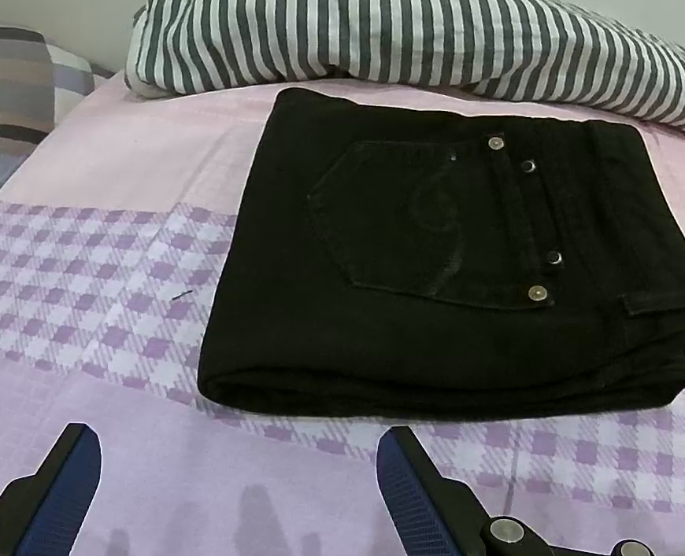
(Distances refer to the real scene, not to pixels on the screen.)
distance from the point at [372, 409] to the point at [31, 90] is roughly 18.4 inches
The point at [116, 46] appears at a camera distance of 24.1 inches.
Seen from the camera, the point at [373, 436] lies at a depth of 8.7 inches.
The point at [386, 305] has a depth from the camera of 9.2 inches.
